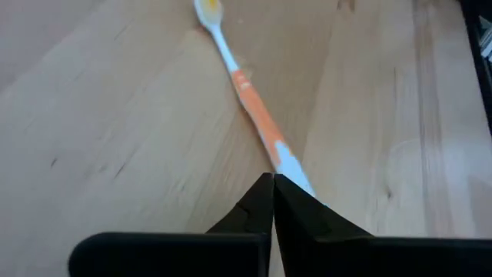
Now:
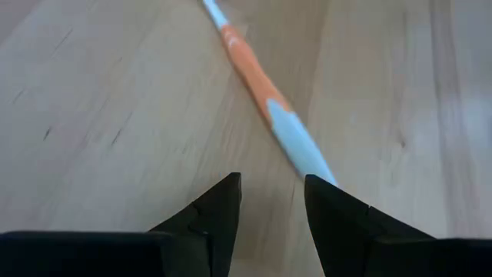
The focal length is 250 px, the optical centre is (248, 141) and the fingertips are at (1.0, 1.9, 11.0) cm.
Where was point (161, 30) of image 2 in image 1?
[174, 67]
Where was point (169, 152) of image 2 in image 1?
[168, 188]
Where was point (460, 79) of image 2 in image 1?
[442, 130]
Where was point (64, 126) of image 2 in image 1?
[69, 157]
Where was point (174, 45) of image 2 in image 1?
[186, 83]
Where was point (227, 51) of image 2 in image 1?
[236, 92]
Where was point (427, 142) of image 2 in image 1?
[411, 193]
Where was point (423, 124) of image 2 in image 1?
[408, 174]
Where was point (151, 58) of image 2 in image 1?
[162, 93]
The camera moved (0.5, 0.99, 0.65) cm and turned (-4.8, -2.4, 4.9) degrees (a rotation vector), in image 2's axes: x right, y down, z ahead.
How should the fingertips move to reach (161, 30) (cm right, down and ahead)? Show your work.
In image 1: (174, 67)
Lens distortion: small, but the point shifts too little to triangulate reliably
Depth ≈ 12.9 cm
Right of the camera = (x − centre x) × depth ÷ focal length = (161 − 248) × 12.9 ÷ 250 = -4.5 cm
Down from the camera = (y − centre y) × depth ÷ focal length = (30 − 141) × 12.9 ÷ 250 = -5.7 cm
From the fingertips = (right, down, depth) − fingertips = (-4.5, -5.7, 12.9) − (1.0, 1.9, 11.0) = (-5.5, -7.6, 1.9) cm
Between the fingers? no
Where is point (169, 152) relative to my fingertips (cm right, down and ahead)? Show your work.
In image 1: (168, 188)
Lens distortion: small
With the camera's turn undone = (168, 188) rotated by (4.8, 2.4, -4.9) degrees = (184, 172)
Parallax in y = 172 − 152 = 20 px
Pixels from centre = 172 − 141 = 31 px
Depth = (focal length × move down − pixels from centre × move ahead) ÷ parallax = (250 × 0.99 − 31 × 0.65) ÷ 20 = (247.5 − 20.15) ÷ 20 = 227.35 ÷ 20 = 11.4 cm
Right of the camera = (x − centre x) × depth ÷ focal length = (169 − 248) × 11.4 ÷ 250 = -3.6 cm
Down from the camera = (y − centre y) × depth ÷ focal length = (152 − 141) × 11.4 ÷ 250 = 0.5 cm
From the fingertips = (right, down, depth) − fingertips = (-3.6, 0.5, 11.4) − (1.0, 1.9, 11.0) = (-4.6, -1.4, 0.4) cm
Between the fingers? maybe
